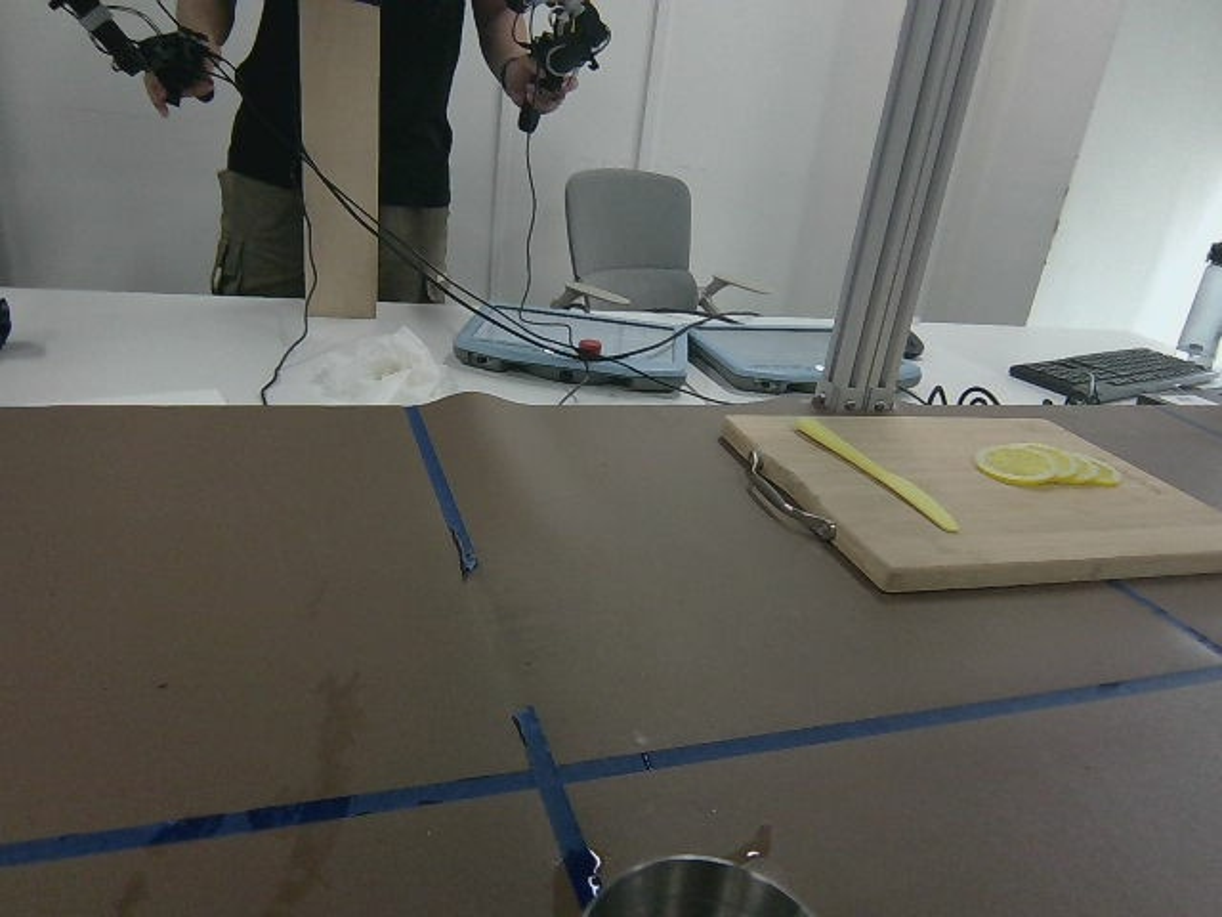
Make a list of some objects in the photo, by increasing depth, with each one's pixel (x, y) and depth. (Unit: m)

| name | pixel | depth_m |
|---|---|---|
| wooden cutting board | [1146, 526] | 0.614 |
| lemon slice | [1024, 465] | 0.671 |
| yellow knife | [812, 428] | 0.686 |
| clear plastic bag | [398, 367] | 0.998 |
| wooden plank | [338, 41] | 1.101 |
| blue plastic case | [531, 341] | 1.135 |
| blue plastic case | [749, 358] | 1.205 |
| black keyboard | [1119, 375] | 1.425 |
| gray office chair | [629, 230] | 2.295 |

